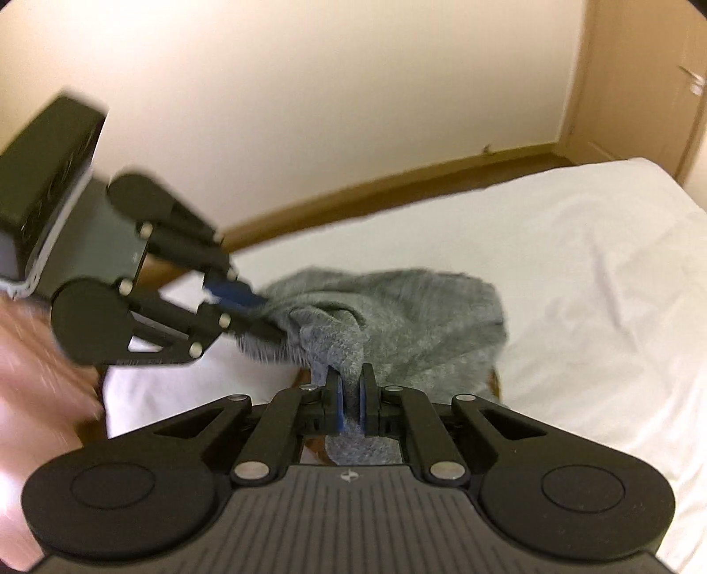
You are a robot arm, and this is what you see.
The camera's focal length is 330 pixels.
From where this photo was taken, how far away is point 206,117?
891 mm

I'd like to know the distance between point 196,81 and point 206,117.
140 mm

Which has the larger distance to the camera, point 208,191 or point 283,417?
point 208,191

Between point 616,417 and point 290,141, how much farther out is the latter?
846 mm

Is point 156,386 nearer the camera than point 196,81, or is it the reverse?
point 156,386

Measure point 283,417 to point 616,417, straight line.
384 mm

